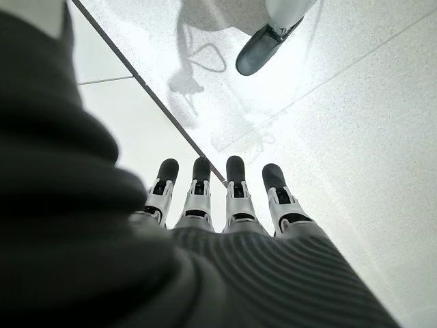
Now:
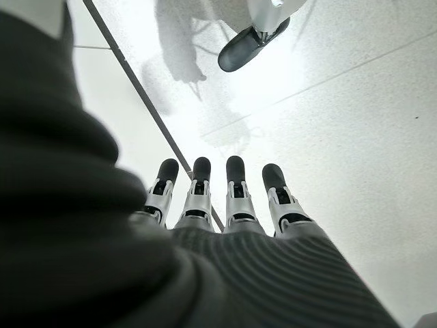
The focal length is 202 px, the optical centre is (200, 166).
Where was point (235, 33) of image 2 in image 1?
[249, 36]
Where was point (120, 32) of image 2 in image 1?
[137, 59]
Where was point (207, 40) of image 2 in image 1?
[222, 49]
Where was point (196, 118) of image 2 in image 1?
[222, 127]
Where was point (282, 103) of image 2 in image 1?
[309, 95]
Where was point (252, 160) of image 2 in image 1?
[286, 159]
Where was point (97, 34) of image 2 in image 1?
[119, 65]
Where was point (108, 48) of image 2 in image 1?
[131, 76]
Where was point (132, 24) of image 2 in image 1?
[148, 50]
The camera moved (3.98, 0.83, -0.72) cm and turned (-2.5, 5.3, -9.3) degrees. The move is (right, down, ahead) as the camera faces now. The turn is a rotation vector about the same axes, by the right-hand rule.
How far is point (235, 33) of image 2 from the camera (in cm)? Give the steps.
Same point in image 1: (249, 36)
Lens distortion: small
With the camera's turn undone = (249, 36) rotated by (2.5, -5.3, 9.3) degrees = (252, 35)
Shift in x = 252 − 235 = 17 px
Pixels from centre = 252 − 200 = 52 px
Depth = (focal length × move right − pixels from centre × move ahead) / shift = (202 × 3.98 − 52 × (-0.72)) / 17 = (803.96 − (-37.44)) / 17 = 841.4 / 17 = 49.5 cm
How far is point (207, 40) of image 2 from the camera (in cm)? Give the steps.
Same point in image 1: (222, 49)
Lens distortion: small
With the camera's turn undone = (222, 49) rotated by (2.5, -5.3, 9.3) degrees = (223, 42)
Shift in x = 223 − 207 = 16 px
Pixels from centre = 223 − 200 = 23 px
Depth = (focal length × move right − pixels from centre × move ahead) / shift = (202 × 3.98 − 23 × (-0.72)) / 16 = (803.96 − (-16.56)) / 16 = 820.52 / 16 = 51.3 cm
